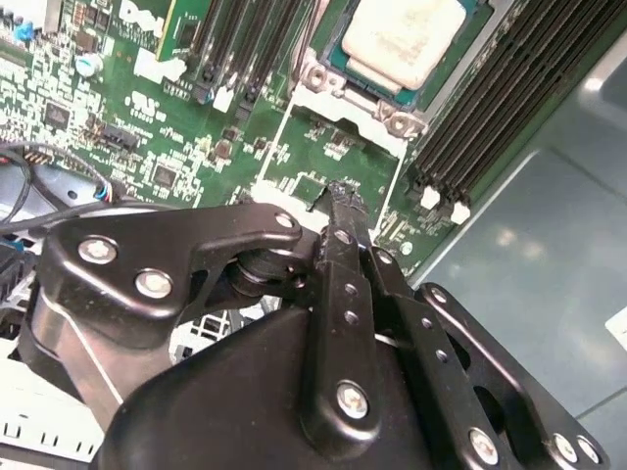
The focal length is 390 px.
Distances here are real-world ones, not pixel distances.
how far away is pixel [346, 432] from pixel [475, 406]
Reply in plain English. -> About 3.2 cm apart.
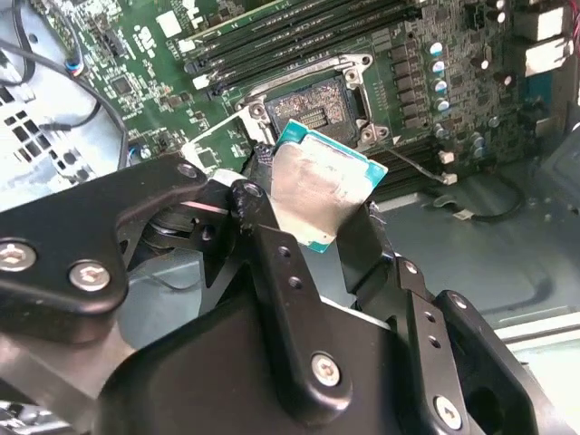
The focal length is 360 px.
how far away is pixel [236, 320] from pixel [50, 61]
Reply in plain English. -> About 25.4 cm apart.
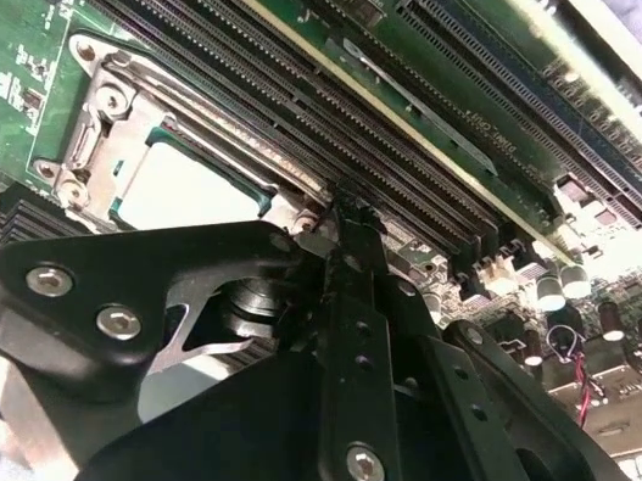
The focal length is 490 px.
how far away is pixel [603, 406] from pixel [39, 406]
Reply in plain English. -> About 18.6 cm apart.
